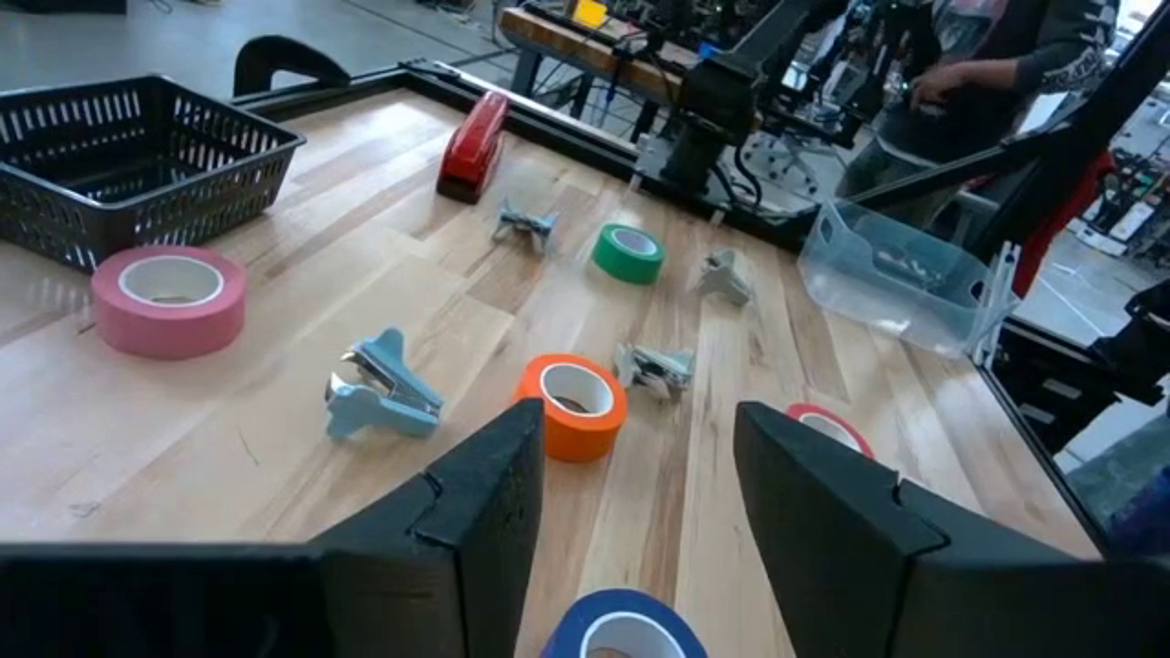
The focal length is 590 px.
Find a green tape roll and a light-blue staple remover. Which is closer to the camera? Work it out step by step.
Green tape roll: at (627, 249), depth: about 51.1 cm
Light-blue staple remover: at (392, 401), depth: about 28.6 cm
Depths: 28.6 < 51.1
Answer: light-blue staple remover
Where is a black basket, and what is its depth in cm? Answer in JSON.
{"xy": [139, 165], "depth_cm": 39.9}
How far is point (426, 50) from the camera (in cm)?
347.0
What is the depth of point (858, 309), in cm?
63.4
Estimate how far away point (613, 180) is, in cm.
74.6
